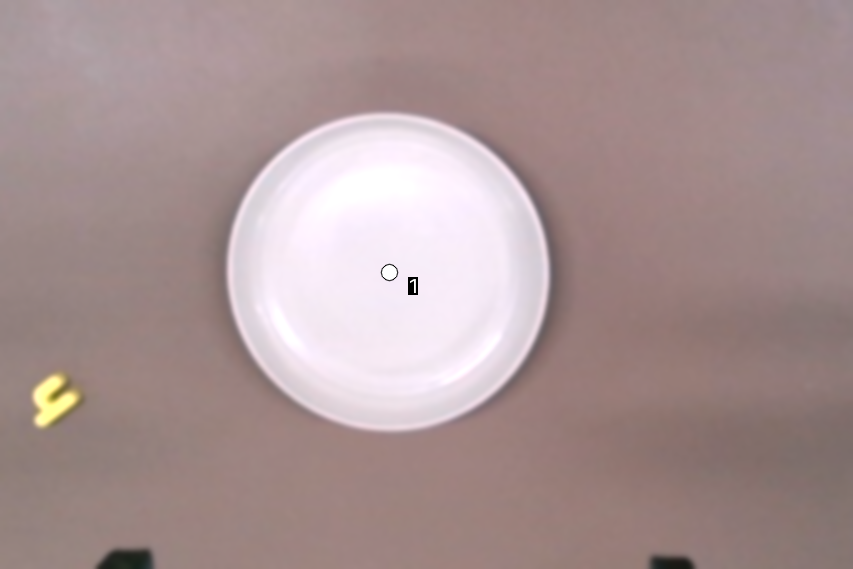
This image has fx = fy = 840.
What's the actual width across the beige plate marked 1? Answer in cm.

20

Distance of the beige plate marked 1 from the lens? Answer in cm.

54

